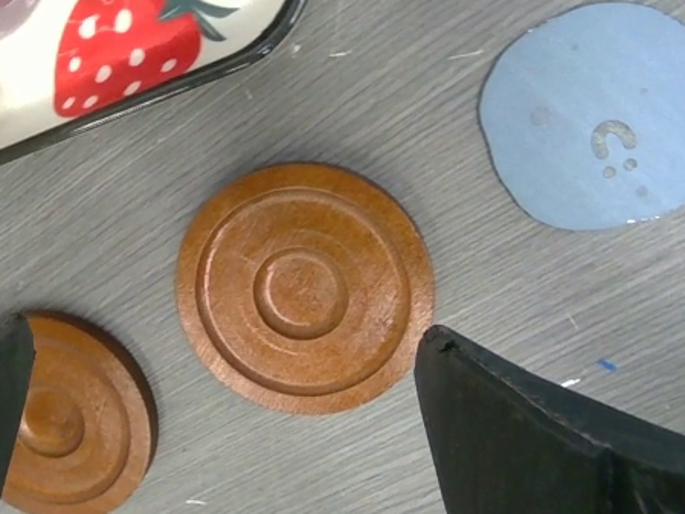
### Estimate how far the surface at (x=440, y=186) lies from the surface at (x=537, y=305) in the physical scene.
2.5 inches

### Tell me how far into the scene the surface at (x=537, y=305) sits, measured from the camera.
11.2 inches

### How far into the scene is the surface at (x=17, y=19), counting from the camera?
10.1 inches

### Does the gap between the lens and the surface at (x=37, y=228) exceed 20 inches? (yes/no)
no

### Where along the depth axis is the surface at (x=48, y=104), counting from the camera?
10.7 inches

### From where this photo was taken, how far away is the surface at (x=440, y=186)?
10.9 inches

### From this vantage point, how far off is the surface at (x=284, y=337)?
11.3 inches

